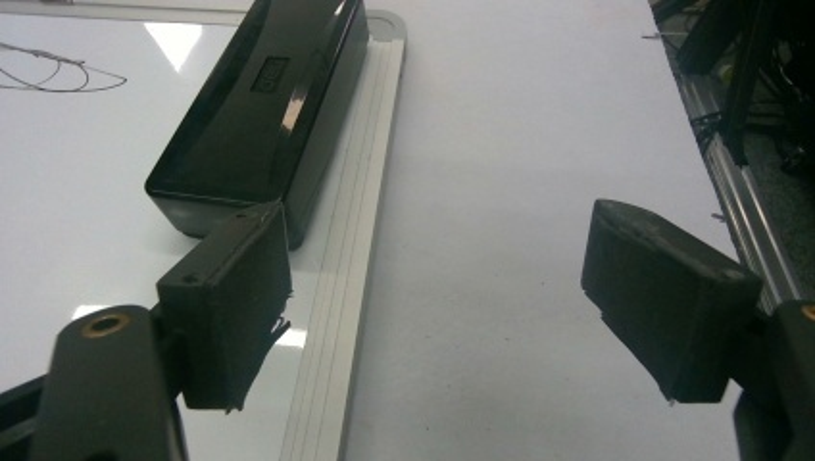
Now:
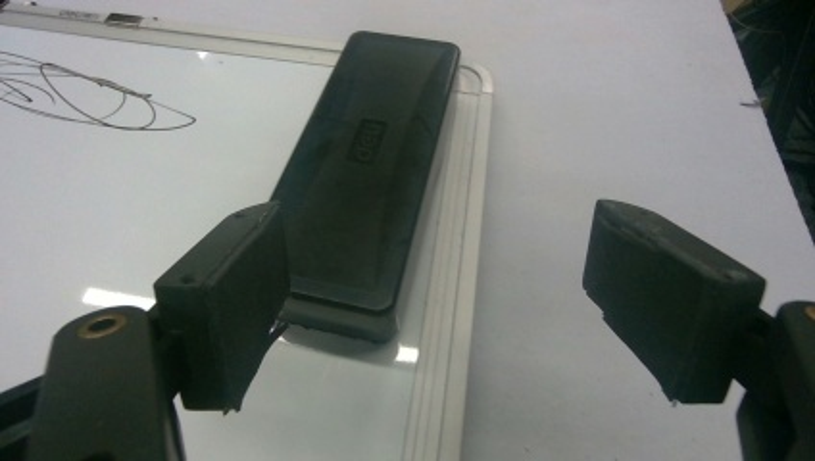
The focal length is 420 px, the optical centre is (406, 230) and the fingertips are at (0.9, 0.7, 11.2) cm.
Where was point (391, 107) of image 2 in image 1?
[295, 44]
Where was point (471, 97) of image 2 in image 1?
[383, 43]
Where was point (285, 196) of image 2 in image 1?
[191, 124]
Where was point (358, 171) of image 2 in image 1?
[260, 99]
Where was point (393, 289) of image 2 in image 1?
[284, 186]
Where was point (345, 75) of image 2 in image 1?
[253, 21]
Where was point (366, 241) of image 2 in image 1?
[262, 152]
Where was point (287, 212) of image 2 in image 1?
[192, 136]
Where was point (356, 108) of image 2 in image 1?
[262, 48]
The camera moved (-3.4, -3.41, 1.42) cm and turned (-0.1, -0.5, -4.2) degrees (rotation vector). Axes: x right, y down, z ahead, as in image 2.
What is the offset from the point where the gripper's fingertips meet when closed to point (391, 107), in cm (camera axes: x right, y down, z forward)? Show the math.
Match in image 1: (295, 44)
Lens distortion: small
With the camera's turn undone = (295, 44) rotated by (0.1, 0.5, 4.2) degrees = (313, 36)
Shift in x = 313 - 391 = -78 px
Pixels from centre = 313 - 406 = -93 px
Depth = (focal length * move right - pixels from centre * move ahead) / shift = (420 * (-3.4) - (-93) * 1.42) / (-78) = (-1428 - (-132.06)) / (-78) = -1295.94 / (-78) = 16.6 cm
Right of the camera = (x - centre x) * depth / focal length = (391 - 406) * 16.6 / 420 = -0.6 cm
Down from the camera = (y - centre y) * depth / focal length = (107 - 230) * 16.6 / 420 = -4.9 cm
From the fingertips = (right, down, depth) - fingertips = (-0.6, -4.9, 16.6) - (0.9, 0.7, 11.2) = (-1.5, -5.6, 5.4) cm
Would closing now pinch that exact spot? no
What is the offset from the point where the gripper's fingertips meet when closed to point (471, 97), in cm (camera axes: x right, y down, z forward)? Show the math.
Match in image 1: (383, 43)
Lens distortion: small
With the camera's turn undone = (383, 43) rotated by (0.1, 0.5, 4.2) degrees = (400, 41)
Shift in x = 400 - 471 = -71 px
Pixels from centre = 400 - 406 = -6 px
Depth = (focal length * move right - pixels from centre * move ahead) / shift = (420 * (-3.4) - (-6) * 1.42) / (-71) = (-1428 - (-8.52)) / (-71) = -1419.48 / (-71) = 20.0 cm
Right of the camera = (x - centre x) * depth / focal length = (471 - 406) * 20.0 / 420 = 3.1 cm
Down from the camera = (y - centre y) * depth / focal length = (97 - 230) * 20.0 / 420 = -6.3 cm
From the fingertips = (right, down, depth) - fingertips = (3.1, -6.3, 20.0) - (0.9, 0.7, 11.2) = (2.2, -7.0, 8.8) cm
Would closing now pinch that exact spot? no
